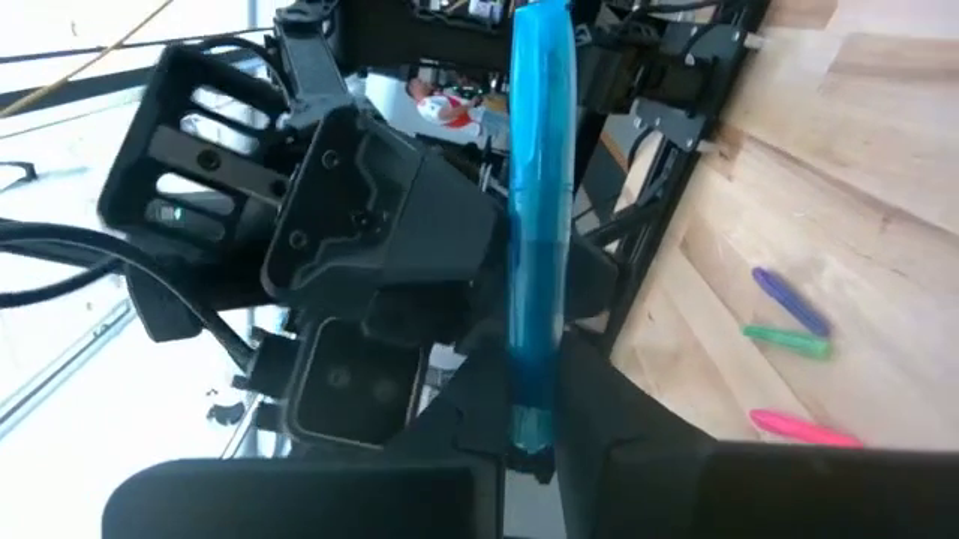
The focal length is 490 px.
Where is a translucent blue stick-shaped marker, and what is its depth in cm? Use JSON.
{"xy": [535, 225], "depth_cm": 8.7}
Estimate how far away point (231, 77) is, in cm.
14.9
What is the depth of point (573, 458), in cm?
7.8
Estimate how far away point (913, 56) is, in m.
0.306
